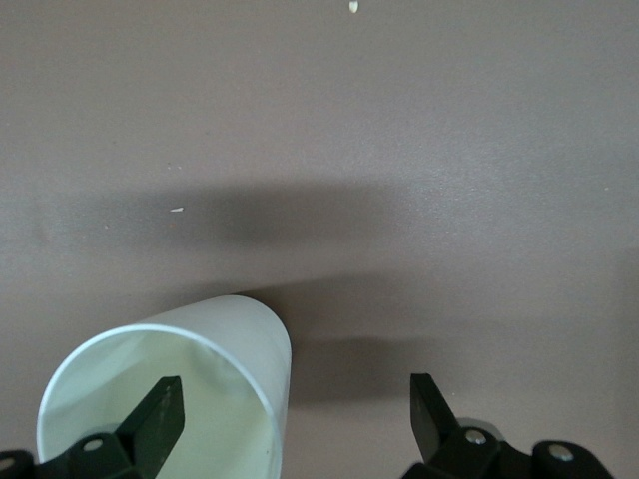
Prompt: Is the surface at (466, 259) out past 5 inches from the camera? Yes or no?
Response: Yes

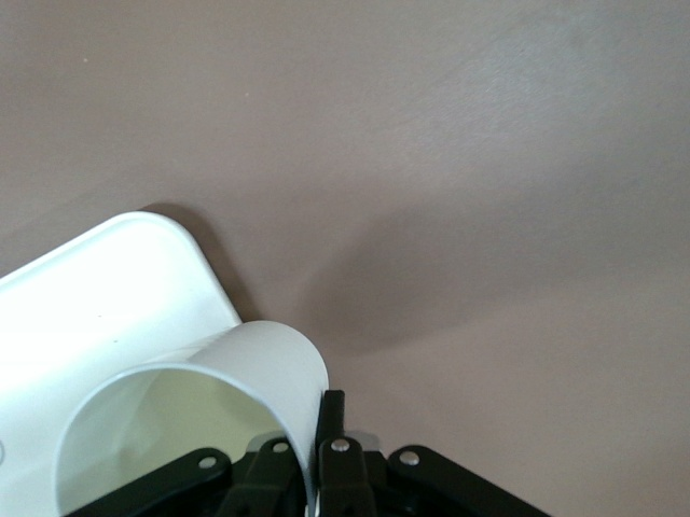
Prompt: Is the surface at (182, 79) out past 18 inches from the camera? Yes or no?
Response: No

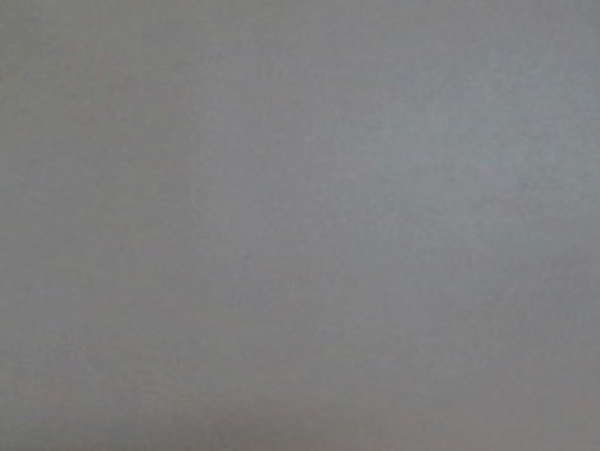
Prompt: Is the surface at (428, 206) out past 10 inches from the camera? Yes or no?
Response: Yes

